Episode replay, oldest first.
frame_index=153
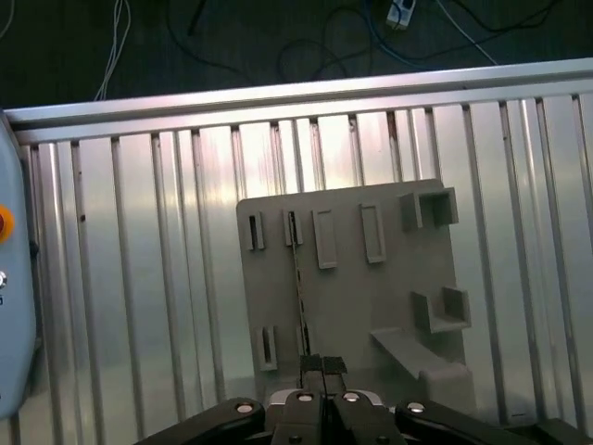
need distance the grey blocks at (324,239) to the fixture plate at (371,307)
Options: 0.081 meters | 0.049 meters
0.081 meters
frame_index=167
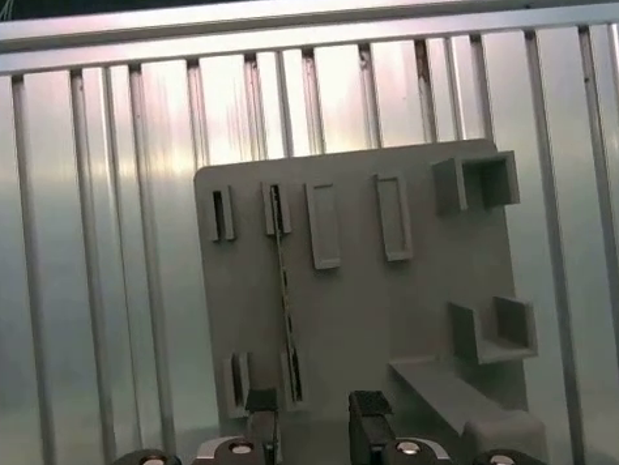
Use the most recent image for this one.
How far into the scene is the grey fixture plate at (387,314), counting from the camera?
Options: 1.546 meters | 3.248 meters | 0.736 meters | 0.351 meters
0.351 meters
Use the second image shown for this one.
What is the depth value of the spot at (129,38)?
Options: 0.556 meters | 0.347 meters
0.347 meters
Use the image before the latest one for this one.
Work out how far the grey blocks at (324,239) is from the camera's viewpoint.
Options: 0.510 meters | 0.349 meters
0.349 meters
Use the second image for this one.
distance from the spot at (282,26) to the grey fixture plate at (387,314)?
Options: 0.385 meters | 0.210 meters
0.210 meters
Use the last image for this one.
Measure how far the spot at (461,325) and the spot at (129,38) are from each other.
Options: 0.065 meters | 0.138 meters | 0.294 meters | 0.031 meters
0.294 meters
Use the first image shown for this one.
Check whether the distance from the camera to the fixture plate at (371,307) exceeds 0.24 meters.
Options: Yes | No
Yes
